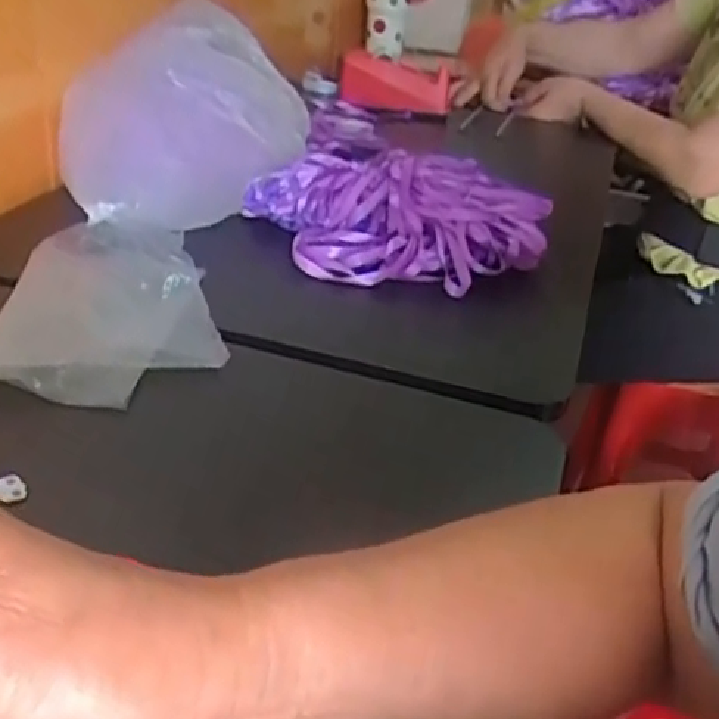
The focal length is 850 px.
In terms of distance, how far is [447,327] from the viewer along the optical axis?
69.5cm

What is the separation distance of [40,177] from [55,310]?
11.42 inches

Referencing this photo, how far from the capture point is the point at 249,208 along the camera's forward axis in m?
0.784

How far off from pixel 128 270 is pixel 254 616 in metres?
0.440

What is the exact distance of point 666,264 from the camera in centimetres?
126.1

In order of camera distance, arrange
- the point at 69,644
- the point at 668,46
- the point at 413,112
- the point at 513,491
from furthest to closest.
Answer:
the point at 668,46, the point at 413,112, the point at 513,491, the point at 69,644

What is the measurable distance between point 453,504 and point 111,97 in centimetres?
43.5

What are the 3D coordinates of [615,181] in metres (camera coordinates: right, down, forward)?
(0.382, -0.265, 1.278)

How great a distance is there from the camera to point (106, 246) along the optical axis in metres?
0.638

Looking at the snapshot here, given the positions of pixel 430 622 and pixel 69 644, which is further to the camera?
pixel 430 622

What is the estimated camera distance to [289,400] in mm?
594

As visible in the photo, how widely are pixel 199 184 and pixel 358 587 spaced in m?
0.552

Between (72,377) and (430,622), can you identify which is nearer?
(430,622)

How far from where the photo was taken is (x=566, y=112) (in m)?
1.323

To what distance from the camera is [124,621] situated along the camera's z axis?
0.214 meters

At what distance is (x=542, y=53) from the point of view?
1400mm

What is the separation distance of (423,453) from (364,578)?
0.317 m

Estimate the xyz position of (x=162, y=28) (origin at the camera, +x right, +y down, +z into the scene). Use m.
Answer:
(-0.174, -0.292, 0.759)

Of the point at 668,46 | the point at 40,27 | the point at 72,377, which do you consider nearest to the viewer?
the point at 72,377

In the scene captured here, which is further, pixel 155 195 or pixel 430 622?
pixel 155 195

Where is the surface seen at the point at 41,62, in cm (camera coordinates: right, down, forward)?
(-28.3, -26.4, 76.4)

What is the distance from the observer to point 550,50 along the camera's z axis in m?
1.374
